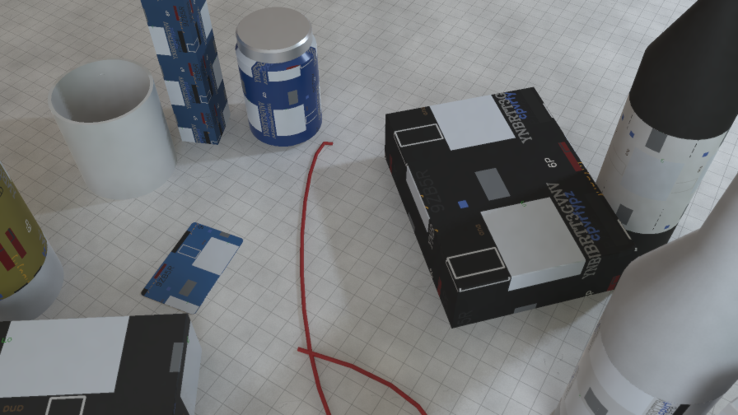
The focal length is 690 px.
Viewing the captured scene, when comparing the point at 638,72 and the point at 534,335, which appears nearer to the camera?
the point at 638,72

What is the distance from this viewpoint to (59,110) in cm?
62.2

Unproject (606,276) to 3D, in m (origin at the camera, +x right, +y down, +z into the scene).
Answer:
(0.196, 0.057, 0.565)

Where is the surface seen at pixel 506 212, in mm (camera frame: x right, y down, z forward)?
(113, 4, 567)

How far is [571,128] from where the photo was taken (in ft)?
2.352

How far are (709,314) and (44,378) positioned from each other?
16.54 inches

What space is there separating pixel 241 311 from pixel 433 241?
0.171m

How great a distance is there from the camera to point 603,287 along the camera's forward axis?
580mm

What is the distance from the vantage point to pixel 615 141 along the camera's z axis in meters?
0.548

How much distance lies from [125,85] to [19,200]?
18.0 centimetres

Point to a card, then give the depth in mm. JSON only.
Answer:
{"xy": [192, 268], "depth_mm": 603}

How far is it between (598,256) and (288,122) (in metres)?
0.313

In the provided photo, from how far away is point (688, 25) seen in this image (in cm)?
45.8

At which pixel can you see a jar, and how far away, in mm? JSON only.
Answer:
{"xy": [279, 76], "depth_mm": 624}

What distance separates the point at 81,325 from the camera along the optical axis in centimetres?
50.2

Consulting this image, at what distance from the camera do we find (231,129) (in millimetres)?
717

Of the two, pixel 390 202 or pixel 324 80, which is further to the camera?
pixel 324 80

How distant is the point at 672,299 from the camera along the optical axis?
332mm

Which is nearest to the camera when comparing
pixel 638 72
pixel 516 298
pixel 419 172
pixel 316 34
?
pixel 638 72

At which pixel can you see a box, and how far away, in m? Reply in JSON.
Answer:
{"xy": [502, 207], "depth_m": 0.571}
